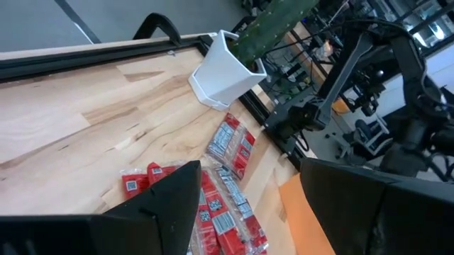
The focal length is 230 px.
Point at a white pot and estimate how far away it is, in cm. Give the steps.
Position in the image: (221, 78)
Opposite edges: (206, 55), (243, 94)
Span in the image = √((243 − 206)² + (94 − 55)²) = 54 px
Actual span ≈ 12.5 cm
Depth = focal length × actual span / span in the image = 230 × 12.5 / 54 = 53.2 cm
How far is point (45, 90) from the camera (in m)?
0.326
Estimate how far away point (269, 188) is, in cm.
56.5
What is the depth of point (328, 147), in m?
3.356
